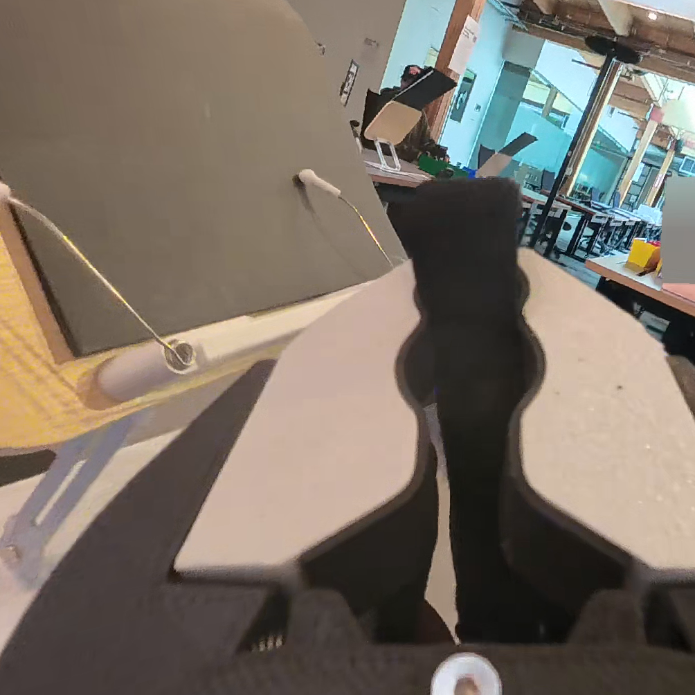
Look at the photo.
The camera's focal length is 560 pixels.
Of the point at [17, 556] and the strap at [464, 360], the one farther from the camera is the point at [17, 556].
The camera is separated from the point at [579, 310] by 10 cm.
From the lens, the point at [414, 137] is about 343 cm away.
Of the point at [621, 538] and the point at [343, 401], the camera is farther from the point at [343, 401].
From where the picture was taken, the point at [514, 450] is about 7 cm away.
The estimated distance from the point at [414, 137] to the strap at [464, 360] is 360 cm.
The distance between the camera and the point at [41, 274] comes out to 21 cm.
